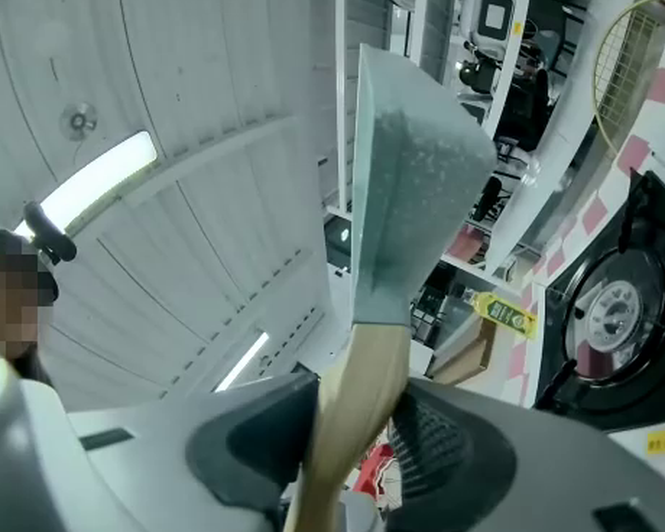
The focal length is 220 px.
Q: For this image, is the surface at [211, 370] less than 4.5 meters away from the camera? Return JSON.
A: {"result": true}
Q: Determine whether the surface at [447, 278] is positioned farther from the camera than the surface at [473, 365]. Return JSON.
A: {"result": true}
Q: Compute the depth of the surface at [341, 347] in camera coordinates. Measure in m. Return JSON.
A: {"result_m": 4.41}
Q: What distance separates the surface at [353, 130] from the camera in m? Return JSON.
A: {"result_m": 1.38}
